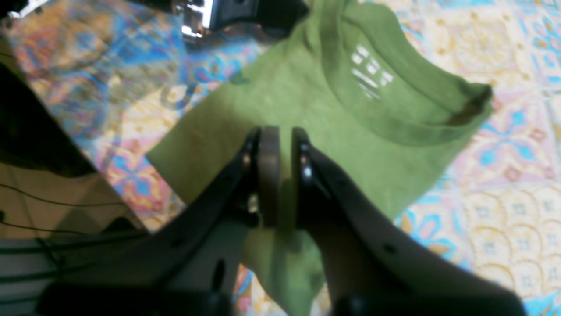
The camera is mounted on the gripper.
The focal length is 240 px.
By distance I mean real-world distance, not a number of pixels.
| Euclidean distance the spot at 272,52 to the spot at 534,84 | 243 mm. |
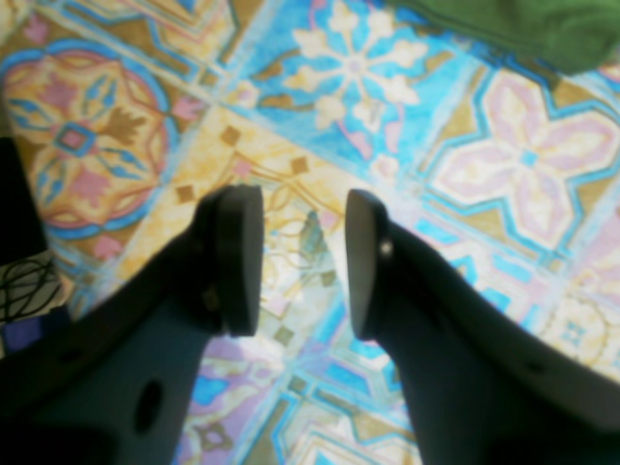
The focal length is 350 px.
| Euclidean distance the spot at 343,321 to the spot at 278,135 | 84 mm. |
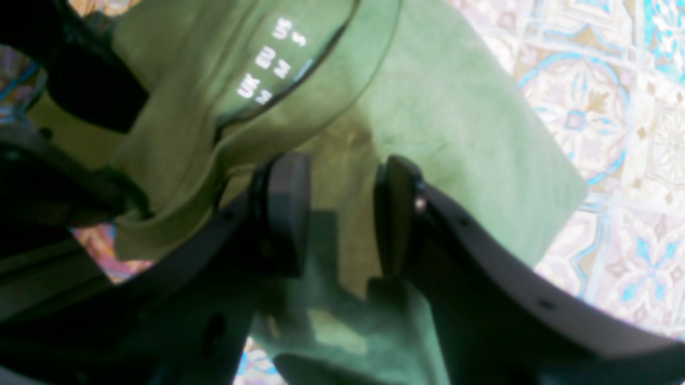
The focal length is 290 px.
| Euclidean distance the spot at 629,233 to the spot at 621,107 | 83 mm. |
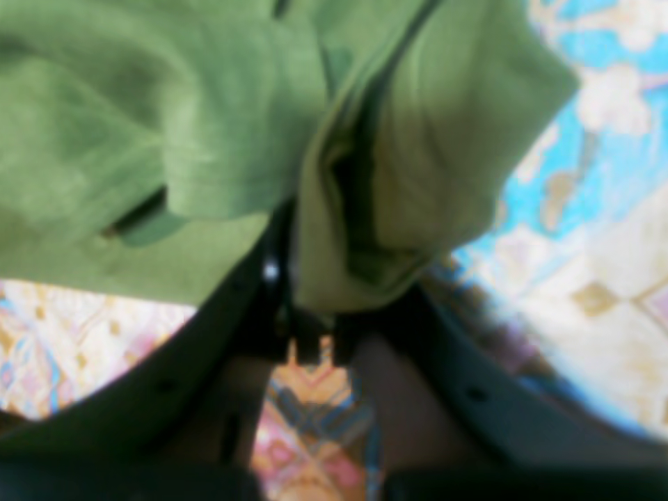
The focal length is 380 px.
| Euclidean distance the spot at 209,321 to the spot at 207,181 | 50 mm. |
